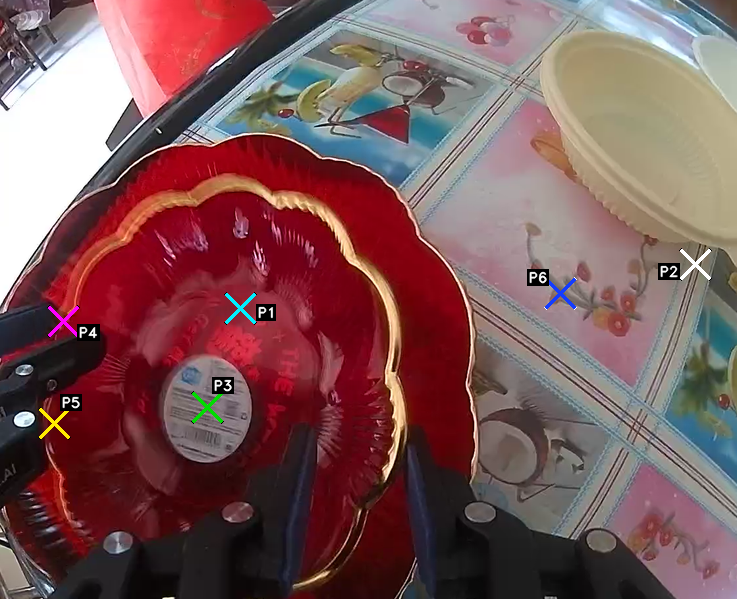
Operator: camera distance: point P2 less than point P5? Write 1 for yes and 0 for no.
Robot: 0
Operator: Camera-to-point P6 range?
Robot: The camera sees point P6 at a depth of 17 cm.
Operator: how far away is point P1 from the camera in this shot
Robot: The z-distance from the camera to point P1 is 16 cm.
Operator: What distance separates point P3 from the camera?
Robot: In camera coordinates, point P3 has a depth of 15 cm.
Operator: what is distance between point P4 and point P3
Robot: The segment joining point P4 and point P3 has a length of 8 cm.
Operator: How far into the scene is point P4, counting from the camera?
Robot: In camera coordinates, point P4 has a depth of 14 cm.
